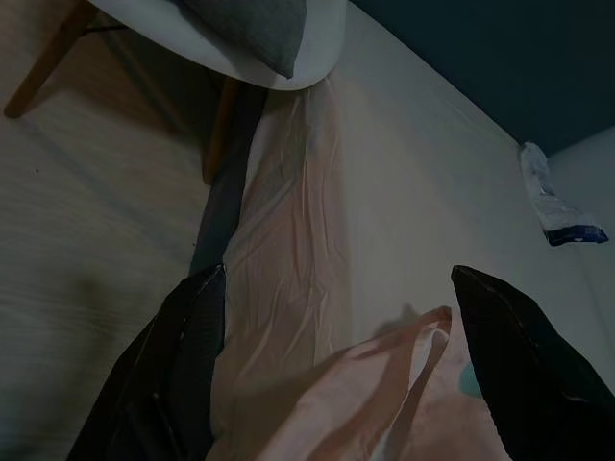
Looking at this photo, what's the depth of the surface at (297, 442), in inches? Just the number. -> 12.3
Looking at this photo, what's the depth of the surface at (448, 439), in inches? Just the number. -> 12.9
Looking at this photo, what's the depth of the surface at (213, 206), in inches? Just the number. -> 32.4
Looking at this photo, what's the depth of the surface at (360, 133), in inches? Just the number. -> 22.5
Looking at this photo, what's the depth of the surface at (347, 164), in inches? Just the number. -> 20.4
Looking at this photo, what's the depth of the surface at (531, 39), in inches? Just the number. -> 33.4
